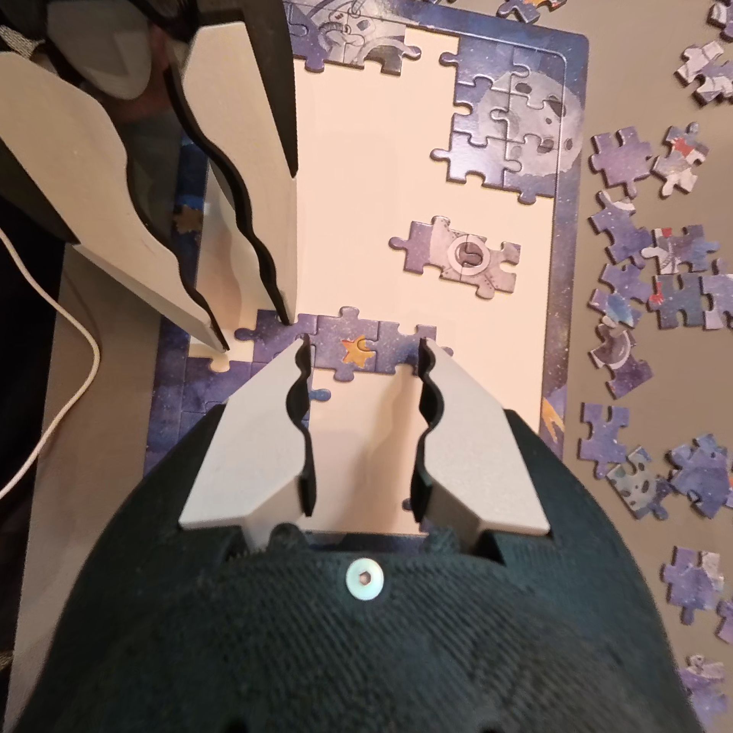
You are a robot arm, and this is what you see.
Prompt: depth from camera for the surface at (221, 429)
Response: 3.3 in

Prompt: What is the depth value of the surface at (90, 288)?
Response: 5.9 in

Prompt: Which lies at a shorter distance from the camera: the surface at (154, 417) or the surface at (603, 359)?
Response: the surface at (154, 417)

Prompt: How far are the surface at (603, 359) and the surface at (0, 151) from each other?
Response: 9.9 in

